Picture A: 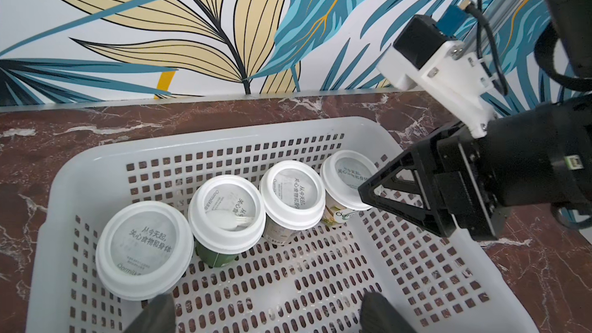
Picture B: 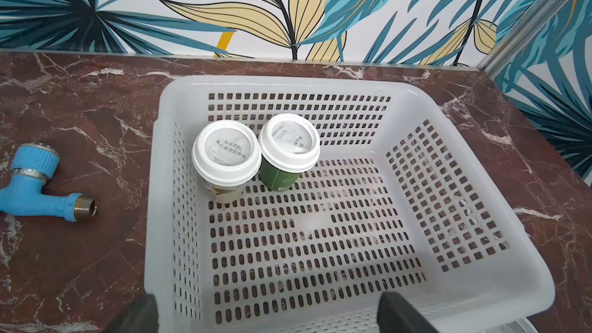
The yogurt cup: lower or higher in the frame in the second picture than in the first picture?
Higher.
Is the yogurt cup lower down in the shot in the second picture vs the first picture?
No.
